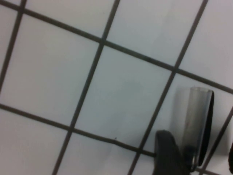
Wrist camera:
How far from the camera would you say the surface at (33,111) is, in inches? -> 4.2
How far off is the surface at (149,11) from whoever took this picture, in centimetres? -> 10.1
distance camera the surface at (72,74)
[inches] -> 4.1
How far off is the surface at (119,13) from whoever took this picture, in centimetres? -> 10.0
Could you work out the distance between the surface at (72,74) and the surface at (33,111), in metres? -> 0.026
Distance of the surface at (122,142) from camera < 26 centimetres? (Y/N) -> Y
